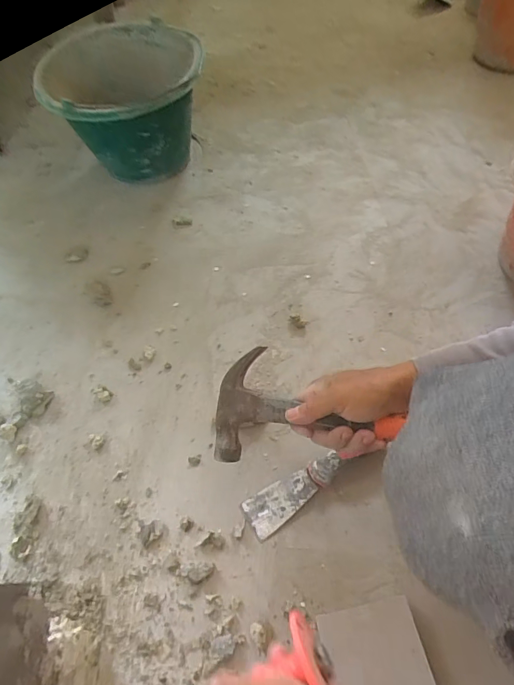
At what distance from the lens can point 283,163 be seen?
76.1cm

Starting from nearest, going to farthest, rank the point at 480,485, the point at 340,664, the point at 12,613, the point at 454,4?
the point at 480,485, the point at 12,613, the point at 340,664, the point at 454,4

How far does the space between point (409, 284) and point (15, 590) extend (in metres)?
0.593

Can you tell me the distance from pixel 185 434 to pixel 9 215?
0.514 metres

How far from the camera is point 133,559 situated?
46.4cm

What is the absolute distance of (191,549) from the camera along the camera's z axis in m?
0.468

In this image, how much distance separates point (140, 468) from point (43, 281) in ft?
1.143

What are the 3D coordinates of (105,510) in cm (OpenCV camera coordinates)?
(-18.2, 20.1, 49.2)

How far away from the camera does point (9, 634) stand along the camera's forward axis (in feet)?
0.930

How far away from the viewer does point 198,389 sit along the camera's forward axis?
560 millimetres

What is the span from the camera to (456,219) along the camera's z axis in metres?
0.694

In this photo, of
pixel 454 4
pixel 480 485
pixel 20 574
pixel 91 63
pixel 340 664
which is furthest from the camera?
pixel 454 4

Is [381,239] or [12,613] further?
[381,239]

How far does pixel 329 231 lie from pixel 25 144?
60.0 cm

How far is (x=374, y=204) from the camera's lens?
2.348 feet

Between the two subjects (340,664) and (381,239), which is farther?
(381,239)

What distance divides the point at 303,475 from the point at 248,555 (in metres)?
0.108

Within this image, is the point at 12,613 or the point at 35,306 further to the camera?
the point at 35,306

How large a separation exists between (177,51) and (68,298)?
17.27 inches

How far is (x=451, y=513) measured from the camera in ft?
0.485

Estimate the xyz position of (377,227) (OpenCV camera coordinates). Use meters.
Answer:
(0.205, -0.195, 0.697)

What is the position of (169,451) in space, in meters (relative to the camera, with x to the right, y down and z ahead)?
(-0.111, 0.138, 0.519)

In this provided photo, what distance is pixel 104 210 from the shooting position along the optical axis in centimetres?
69.6
